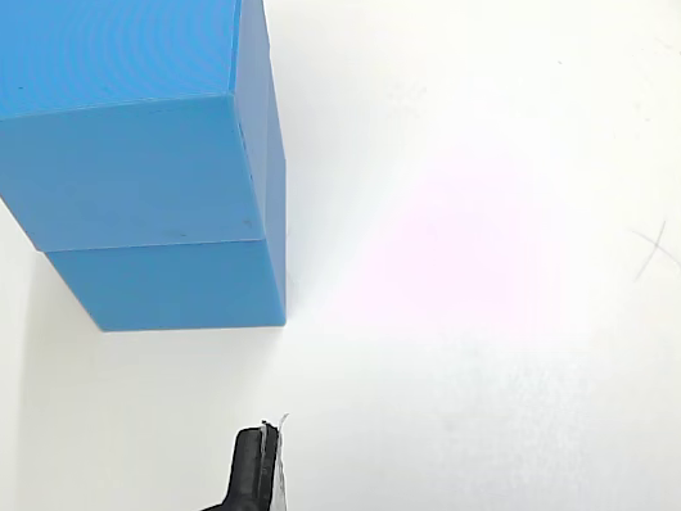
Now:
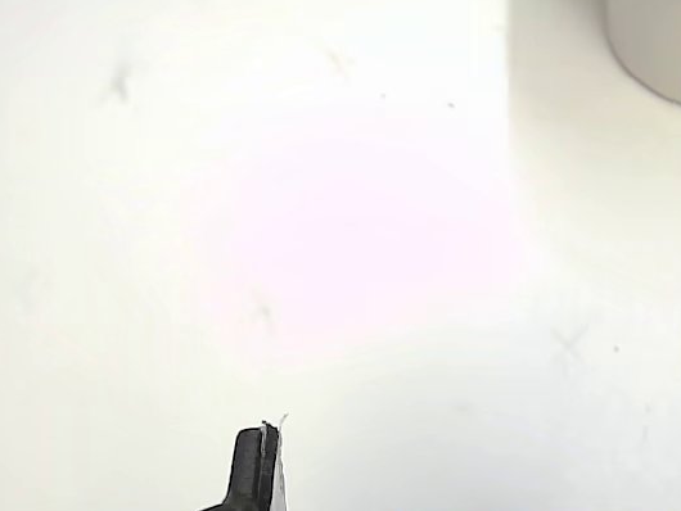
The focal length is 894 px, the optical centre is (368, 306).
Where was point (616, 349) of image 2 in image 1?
out of view
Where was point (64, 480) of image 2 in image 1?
out of view
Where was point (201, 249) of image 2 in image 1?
out of view
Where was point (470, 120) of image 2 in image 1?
out of view
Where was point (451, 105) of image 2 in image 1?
out of view
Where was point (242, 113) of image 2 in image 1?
out of view
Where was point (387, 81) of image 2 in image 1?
out of view
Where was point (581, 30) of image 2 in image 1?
out of view
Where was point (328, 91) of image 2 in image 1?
out of view
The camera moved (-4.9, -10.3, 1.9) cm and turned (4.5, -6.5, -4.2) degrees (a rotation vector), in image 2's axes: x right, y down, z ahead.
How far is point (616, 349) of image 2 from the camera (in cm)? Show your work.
Same point in image 1: out of view, so can't triangulate
Depth by eye ≈ 26.0 cm
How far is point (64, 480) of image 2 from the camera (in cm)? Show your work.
Same point in image 1: out of view, so can't triangulate
Depth by eye ≈ 25.4 cm
